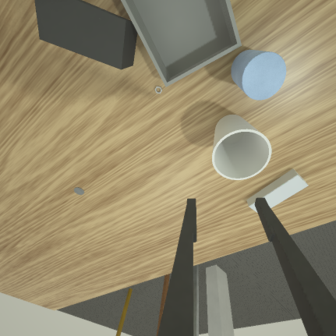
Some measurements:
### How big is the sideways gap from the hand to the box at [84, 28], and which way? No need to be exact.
Left by 0.14 m

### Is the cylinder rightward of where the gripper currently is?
Yes

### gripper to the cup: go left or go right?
Right

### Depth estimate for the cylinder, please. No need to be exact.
Approximately 0.19 m

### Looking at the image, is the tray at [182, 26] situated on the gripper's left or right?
Left

